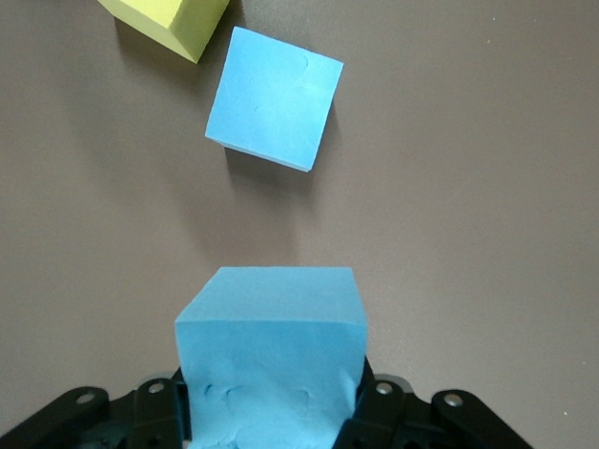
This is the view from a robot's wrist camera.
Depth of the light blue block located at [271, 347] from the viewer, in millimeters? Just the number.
114
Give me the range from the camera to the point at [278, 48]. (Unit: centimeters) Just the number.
19.5
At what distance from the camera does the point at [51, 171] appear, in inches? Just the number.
10.1
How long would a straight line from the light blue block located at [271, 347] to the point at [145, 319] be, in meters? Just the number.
0.191
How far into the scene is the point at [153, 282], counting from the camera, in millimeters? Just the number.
267
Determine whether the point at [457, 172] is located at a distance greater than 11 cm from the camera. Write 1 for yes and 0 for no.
1
